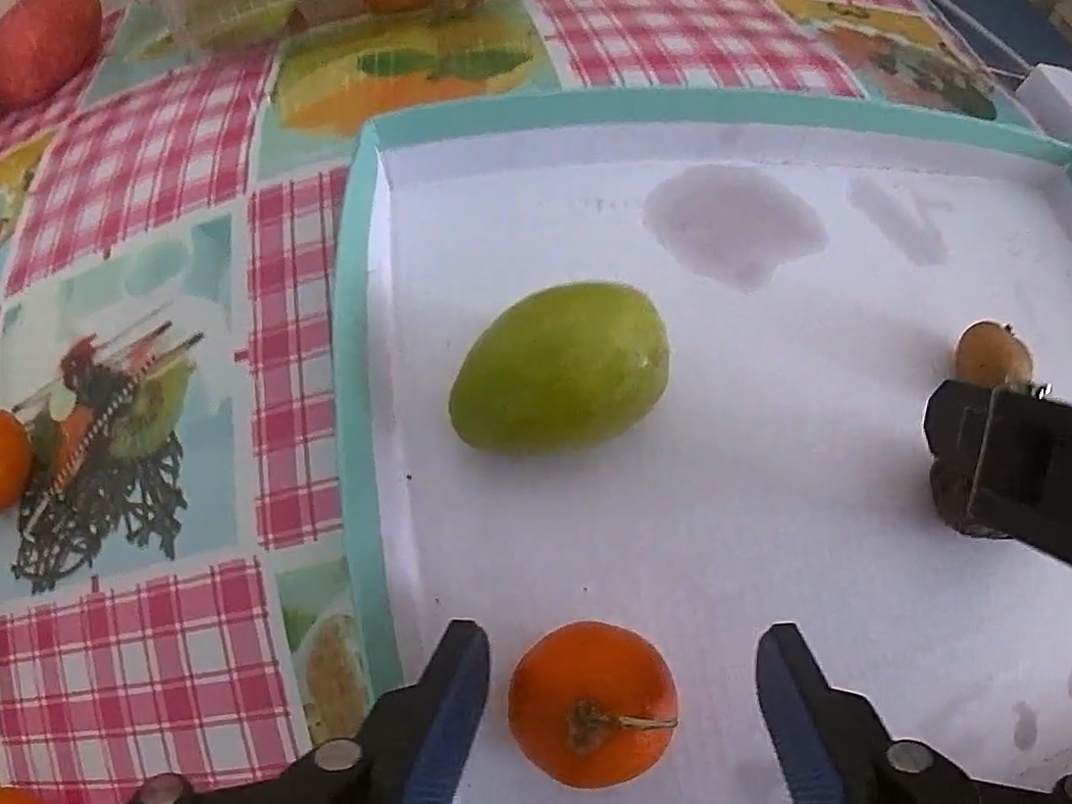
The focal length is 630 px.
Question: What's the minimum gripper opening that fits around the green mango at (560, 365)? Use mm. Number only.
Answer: 48

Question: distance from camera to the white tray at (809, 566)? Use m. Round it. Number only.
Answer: 0.16

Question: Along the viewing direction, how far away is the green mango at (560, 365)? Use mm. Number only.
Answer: 128

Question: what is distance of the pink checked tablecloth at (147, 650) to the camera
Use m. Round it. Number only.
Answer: 0.13

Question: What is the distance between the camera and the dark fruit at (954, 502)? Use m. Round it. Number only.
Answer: 0.15

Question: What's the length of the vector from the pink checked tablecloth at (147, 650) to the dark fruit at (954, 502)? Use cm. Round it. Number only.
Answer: 22

